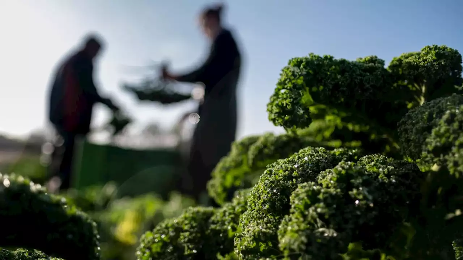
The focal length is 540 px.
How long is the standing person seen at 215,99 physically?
~1.51 m
